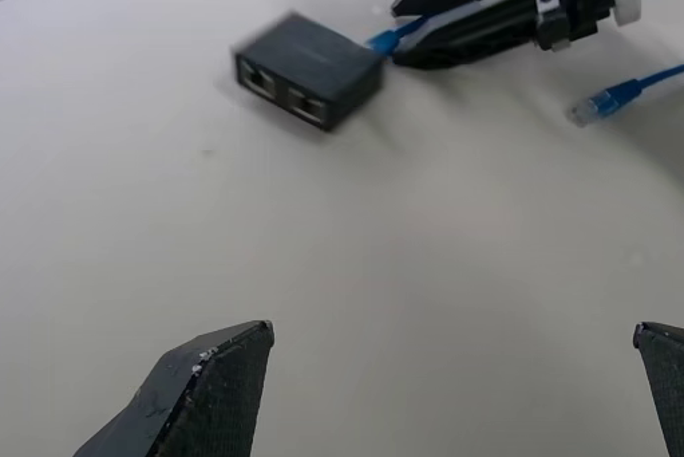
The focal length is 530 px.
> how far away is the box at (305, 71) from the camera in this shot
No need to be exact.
22cm
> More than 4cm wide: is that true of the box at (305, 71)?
yes
